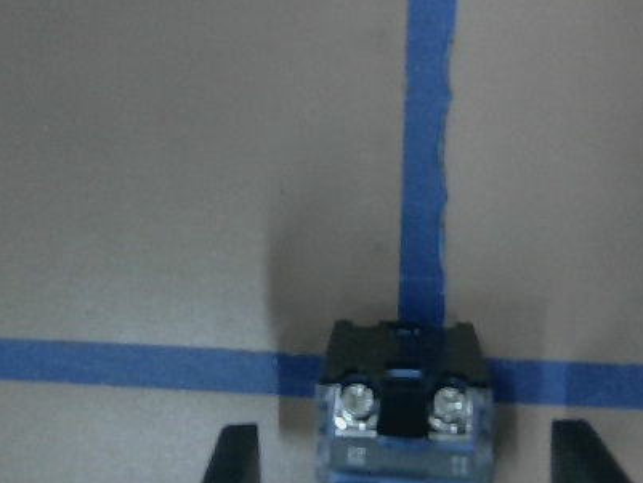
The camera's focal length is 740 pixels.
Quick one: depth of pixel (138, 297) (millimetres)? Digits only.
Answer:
166
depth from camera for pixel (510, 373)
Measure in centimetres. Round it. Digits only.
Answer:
16
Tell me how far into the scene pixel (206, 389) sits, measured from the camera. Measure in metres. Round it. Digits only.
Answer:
0.17
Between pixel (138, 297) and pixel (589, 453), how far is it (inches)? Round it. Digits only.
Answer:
4
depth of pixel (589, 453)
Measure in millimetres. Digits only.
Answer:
138
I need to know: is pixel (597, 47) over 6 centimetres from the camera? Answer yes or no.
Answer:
Yes.
